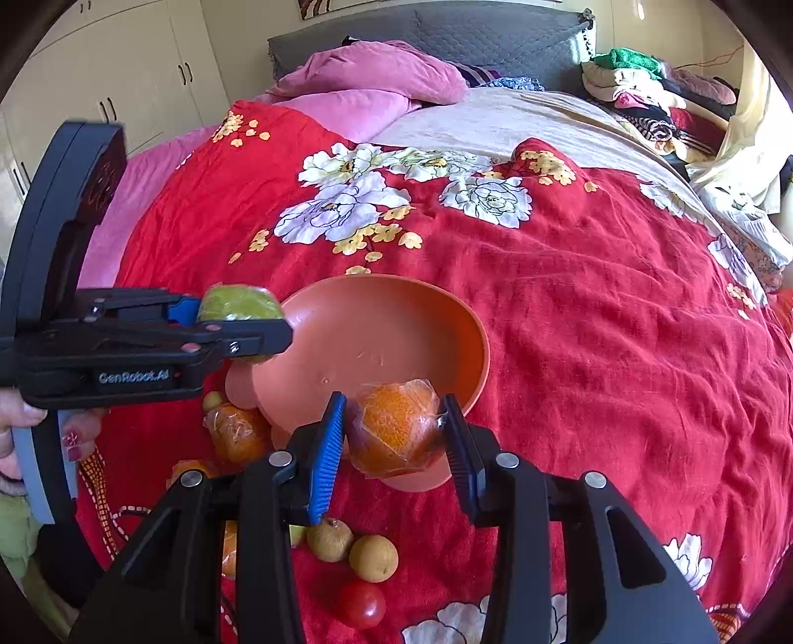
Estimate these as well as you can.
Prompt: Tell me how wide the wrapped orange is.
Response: It measures about 3.4 centimetres.

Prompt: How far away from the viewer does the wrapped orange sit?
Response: Somewhere near 9.7 centimetres.

